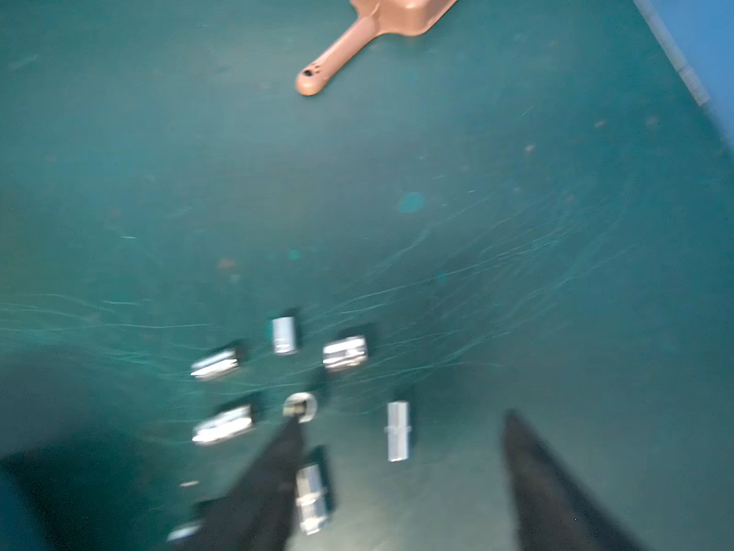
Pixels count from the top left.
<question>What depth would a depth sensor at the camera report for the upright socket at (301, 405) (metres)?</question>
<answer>0.179</answer>
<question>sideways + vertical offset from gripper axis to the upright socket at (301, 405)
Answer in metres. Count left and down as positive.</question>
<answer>[0.060, 0.059]</answer>
